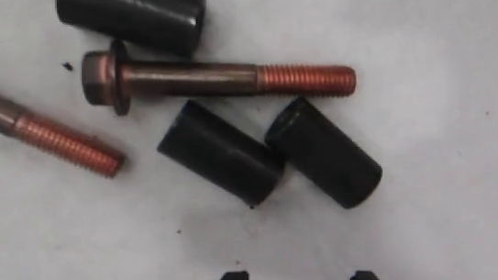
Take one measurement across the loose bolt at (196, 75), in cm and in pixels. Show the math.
Actual span ≈ 6.5 cm
Edges: (83, 85), (317, 65)
Span in pixels = sqrt((317 - 83)^2 + (85 - 65)^2) = 235 px
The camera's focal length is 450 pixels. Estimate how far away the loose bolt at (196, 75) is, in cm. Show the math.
Depth = focal length * actual span / span in pixels = 450 * 6.5 / 235 = 12.4 cm
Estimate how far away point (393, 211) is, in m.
0.161
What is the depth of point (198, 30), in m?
0.121
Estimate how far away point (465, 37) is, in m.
0.141
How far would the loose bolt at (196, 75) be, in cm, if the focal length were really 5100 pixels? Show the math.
Depth = focal length * actual span / span in pixels = 5100 * 6.5 / 235 = 141.1 cm
